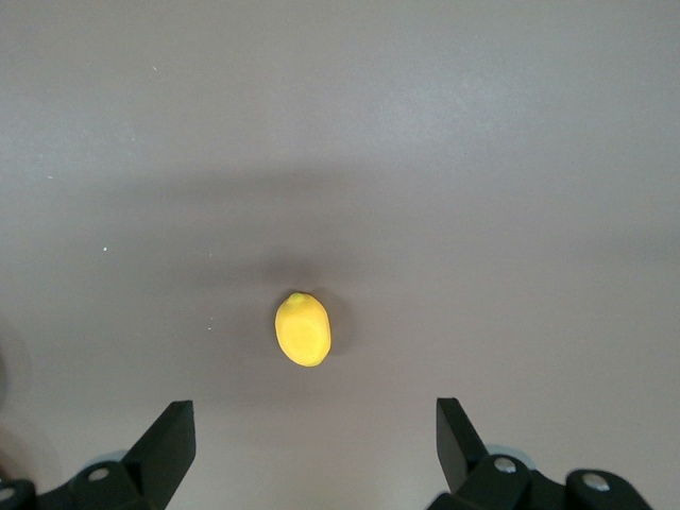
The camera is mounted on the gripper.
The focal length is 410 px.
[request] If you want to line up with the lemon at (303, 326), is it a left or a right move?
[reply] left
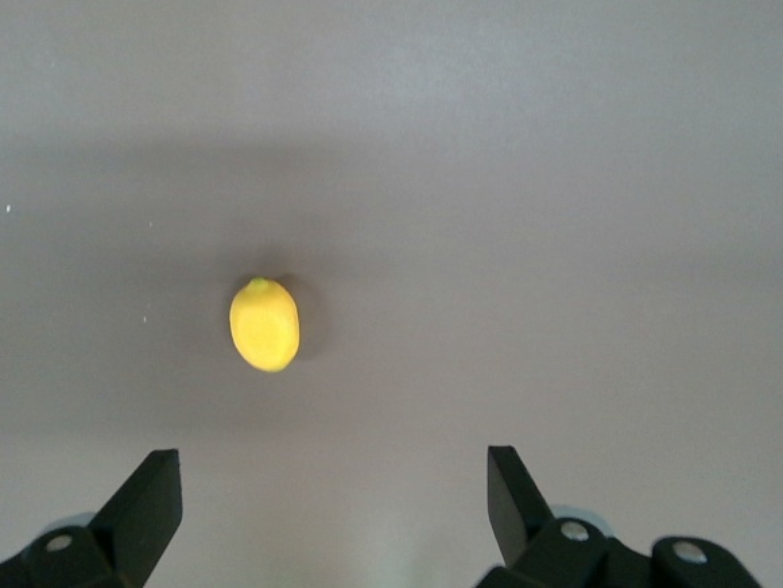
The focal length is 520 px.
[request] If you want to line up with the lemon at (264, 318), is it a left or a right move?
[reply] left
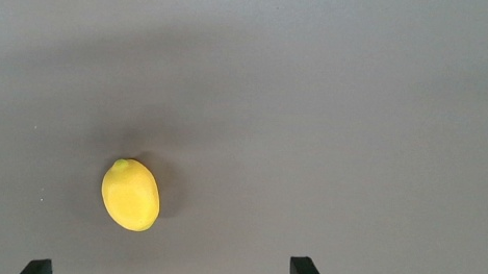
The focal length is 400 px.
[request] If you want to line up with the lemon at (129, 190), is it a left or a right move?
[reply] left
